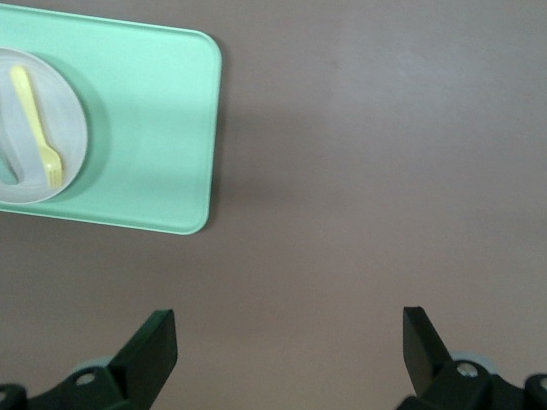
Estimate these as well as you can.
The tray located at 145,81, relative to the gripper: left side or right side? Left
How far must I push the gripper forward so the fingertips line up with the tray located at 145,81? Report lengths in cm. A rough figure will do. 34 cm
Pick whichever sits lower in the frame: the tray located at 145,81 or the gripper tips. The gripper tips
